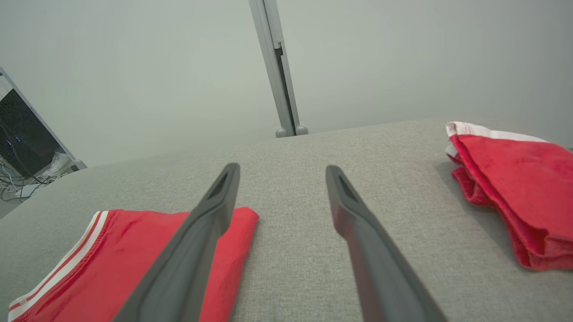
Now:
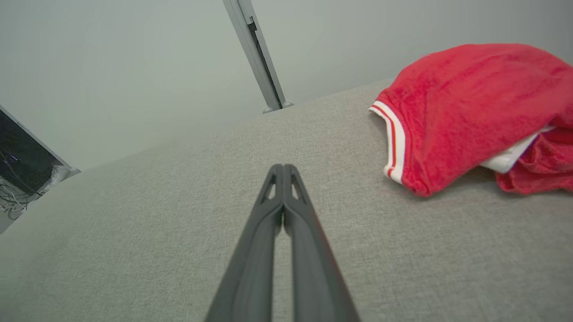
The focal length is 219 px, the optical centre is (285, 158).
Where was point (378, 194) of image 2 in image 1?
[400, 244]
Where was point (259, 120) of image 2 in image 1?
[278, 145]
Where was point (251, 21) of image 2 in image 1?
[279, 46]
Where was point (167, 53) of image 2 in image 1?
[193, 65]
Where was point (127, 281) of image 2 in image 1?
hidden
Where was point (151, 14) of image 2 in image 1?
[185, 26]
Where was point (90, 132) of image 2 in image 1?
[101, 127]
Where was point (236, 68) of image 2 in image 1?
[257, 88]
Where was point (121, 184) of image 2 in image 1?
[134, 190]
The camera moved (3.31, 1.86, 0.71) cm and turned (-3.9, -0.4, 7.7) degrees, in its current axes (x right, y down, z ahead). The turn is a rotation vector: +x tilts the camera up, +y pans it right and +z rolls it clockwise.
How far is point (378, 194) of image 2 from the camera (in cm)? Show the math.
Same point in image 1: (400, 244)
Lens distortion: small
Without the rotation = (400, 244) rotated by (3.9, 0.4, -7.7) degrees = (409, 212)
Parallax in x = 409 - 378 = 31 px
Pixels from centre = 409 - 285 = 124 px
Depth = (focal length * move right - pixels from centre * move ahead) / parallax = (219 * 3.31 - 124 * 0.71) / 31 = (724.89 - 88.04) / 31 = 636.85 / 31 = 20.5 cm
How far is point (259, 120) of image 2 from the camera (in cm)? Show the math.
Same point in image 1: (278, 145)
Lens distortion: small
Without the rotation = (278, 145) rotated by (3.9, 0.4, -7.7) degrees = (277, 131)
Parallax in x = 277 - 259 = 18 px
Pixels from centre = 277 - 285 = -8 px
Depth = (focal length * move right - pixels from centre * move ahead) / parallax = (219 * 3.31 - (-8) * 0.71) / 18 = (724.89 - (-5.68)) / 18 = 730.57 / 18 = 40.6 cm
